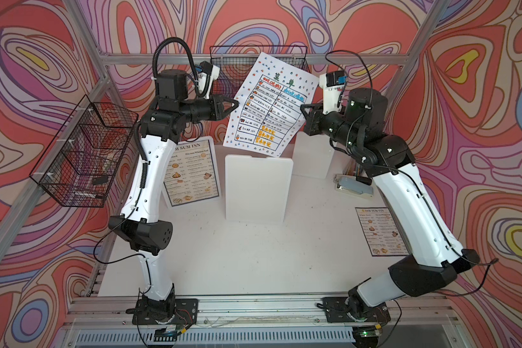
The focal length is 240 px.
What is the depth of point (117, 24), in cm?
82.8
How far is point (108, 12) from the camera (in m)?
0.803
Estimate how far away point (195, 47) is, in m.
0.902
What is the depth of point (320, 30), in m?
0.867
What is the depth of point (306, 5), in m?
0.808
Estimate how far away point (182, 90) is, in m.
0.542
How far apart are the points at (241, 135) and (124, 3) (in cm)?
59.5
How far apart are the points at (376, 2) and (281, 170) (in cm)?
65.0
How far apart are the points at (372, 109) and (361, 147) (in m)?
0.073
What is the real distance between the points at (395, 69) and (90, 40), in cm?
117.2
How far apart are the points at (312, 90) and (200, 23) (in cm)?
51.3
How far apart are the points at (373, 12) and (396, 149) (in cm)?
64.4
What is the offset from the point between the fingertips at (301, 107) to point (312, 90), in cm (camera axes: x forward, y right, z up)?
-4.2, 1.8, 3.3
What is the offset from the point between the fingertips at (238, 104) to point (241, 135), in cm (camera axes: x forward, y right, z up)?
4.8, 1.0, -8.4
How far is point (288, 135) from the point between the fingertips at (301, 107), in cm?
10.1
